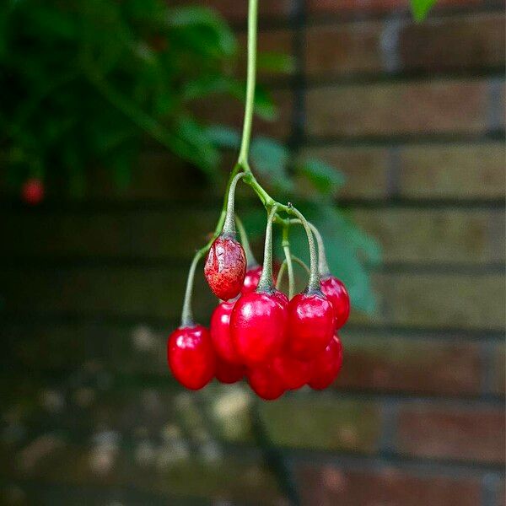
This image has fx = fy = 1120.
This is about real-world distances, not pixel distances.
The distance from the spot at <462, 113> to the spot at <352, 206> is 0.6 feet.
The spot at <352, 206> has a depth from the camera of 4.4 feet.
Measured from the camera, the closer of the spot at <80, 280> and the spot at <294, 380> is the spot at <294, 380>.
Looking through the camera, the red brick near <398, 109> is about 4.3 feet away.
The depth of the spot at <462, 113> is 4.3 feet.
